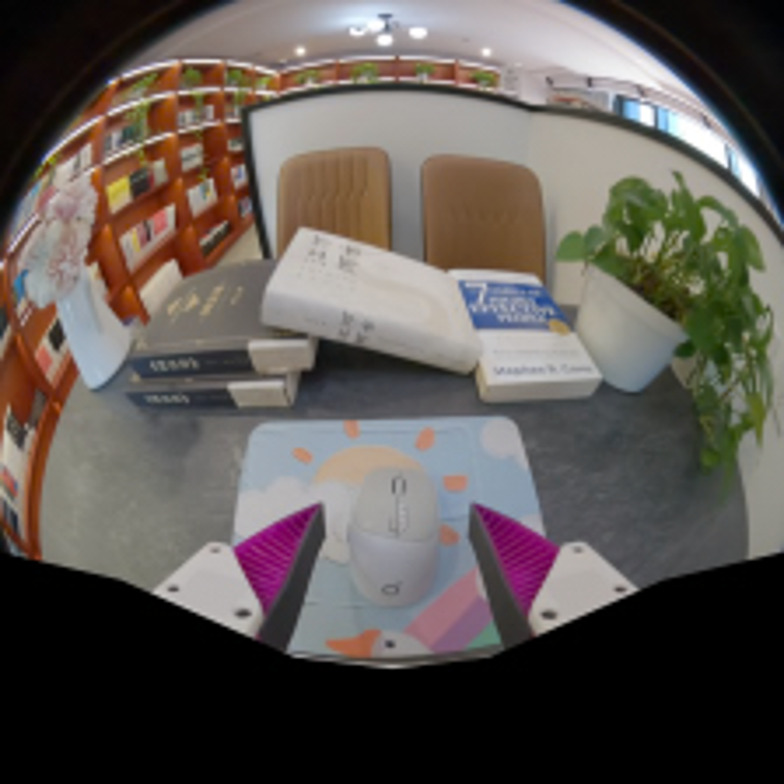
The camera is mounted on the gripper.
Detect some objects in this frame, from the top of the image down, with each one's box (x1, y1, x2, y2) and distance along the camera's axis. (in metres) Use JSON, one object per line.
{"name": "brown leather chair", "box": [276, 147, 392, 259], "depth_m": 0.906}
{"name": "brown leather chair", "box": [424, 154, 546, 284], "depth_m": 0.769}
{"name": "white book", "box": [262, 228, 480, 374], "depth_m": 0.261}
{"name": "dark gray book", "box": [130, 262, 318, 378], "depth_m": 0.274}
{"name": "white book", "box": [448, 270, 602, 402], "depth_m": 0.301}
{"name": "dark gray book", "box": [126, 371, 298, 410], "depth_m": 0.273}
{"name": "colorful mouse pad", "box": [234, 416, 542, 658], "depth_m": 0.255}
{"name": "white computer mouse", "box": [346, 469, 441, 606], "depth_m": 0.187}

